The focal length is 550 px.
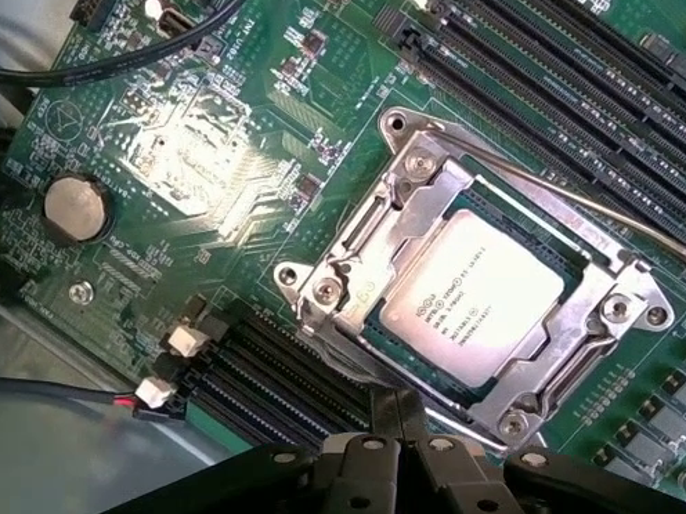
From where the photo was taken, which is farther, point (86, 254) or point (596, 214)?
point (86, 254)

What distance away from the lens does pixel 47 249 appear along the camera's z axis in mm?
178

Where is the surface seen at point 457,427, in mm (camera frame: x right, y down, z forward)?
(35, 52, 165)

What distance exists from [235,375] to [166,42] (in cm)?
9.9

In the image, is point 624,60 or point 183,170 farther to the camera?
point 183,170

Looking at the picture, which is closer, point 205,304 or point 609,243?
point 609,243

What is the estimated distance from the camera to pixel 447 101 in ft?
0.498

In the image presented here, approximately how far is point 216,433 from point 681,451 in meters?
0.145

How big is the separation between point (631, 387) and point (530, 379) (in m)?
0.032

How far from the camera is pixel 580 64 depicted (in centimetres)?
14.1

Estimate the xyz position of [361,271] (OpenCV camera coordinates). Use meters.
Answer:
(0.005, 0.004, 0.157)

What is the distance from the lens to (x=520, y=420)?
0.159 metres

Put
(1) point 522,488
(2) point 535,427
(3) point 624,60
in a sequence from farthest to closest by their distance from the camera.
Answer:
(2) point 535,427 > (3) point 624,60 > (1) point 522,488

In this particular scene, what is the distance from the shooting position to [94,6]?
157mm

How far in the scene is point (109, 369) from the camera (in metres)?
0.183

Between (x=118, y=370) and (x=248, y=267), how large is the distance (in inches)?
2.35

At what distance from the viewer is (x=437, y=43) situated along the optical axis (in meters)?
0.147

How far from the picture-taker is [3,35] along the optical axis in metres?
0.180

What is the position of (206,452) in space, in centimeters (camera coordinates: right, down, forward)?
(-4.4, 6.4, 17.7)

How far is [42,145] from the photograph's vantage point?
6.75 inches

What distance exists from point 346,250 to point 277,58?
0.192 feet

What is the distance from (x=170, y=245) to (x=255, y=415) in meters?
0.061

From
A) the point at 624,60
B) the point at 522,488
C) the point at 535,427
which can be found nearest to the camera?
the point at 522,488
